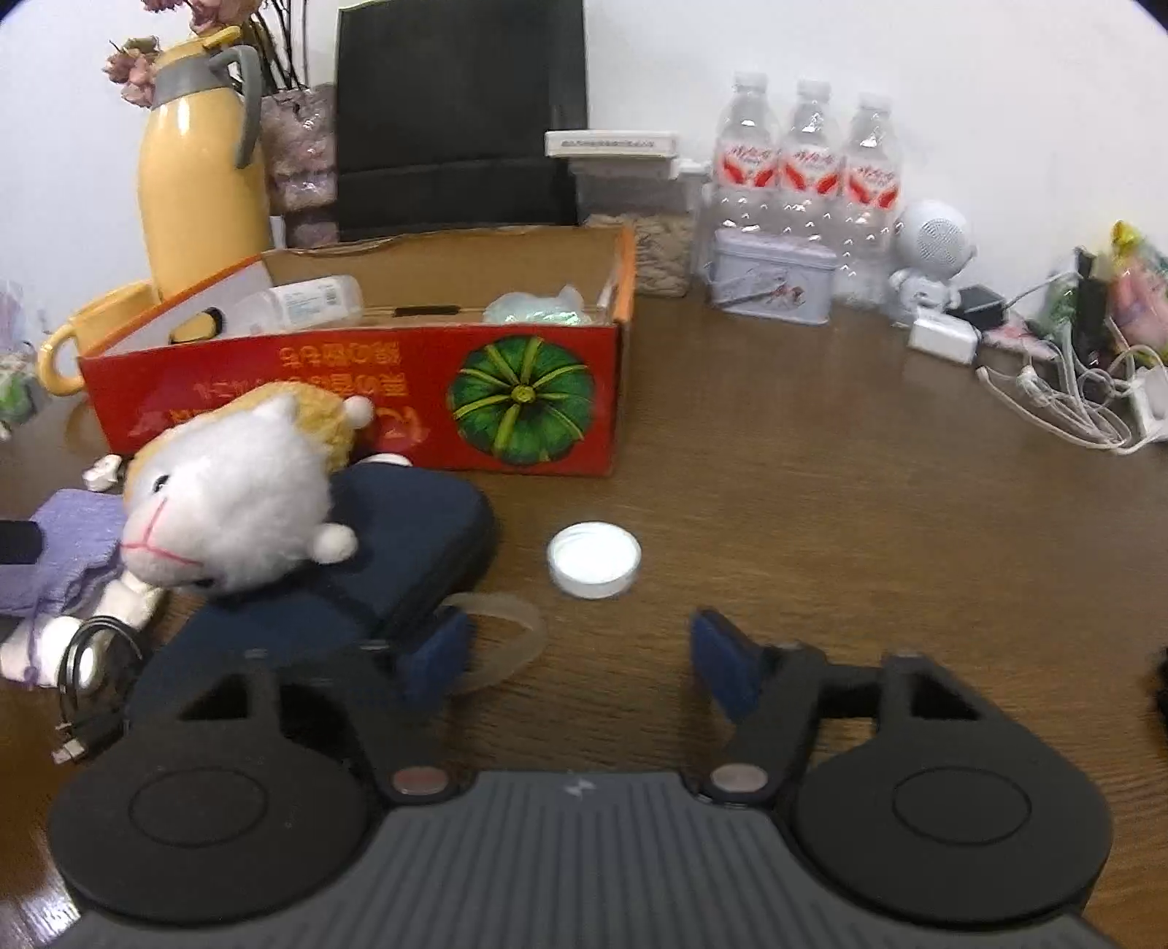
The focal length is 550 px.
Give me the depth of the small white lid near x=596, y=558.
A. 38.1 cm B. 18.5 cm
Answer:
B
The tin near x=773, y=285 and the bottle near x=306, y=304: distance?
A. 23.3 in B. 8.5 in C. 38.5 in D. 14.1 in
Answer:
D
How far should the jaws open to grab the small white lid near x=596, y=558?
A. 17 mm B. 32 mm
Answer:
B
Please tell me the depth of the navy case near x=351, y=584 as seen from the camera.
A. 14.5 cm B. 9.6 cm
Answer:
A
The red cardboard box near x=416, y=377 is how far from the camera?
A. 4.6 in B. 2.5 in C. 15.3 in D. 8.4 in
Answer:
D
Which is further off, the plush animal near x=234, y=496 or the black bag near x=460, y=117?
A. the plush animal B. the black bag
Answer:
B
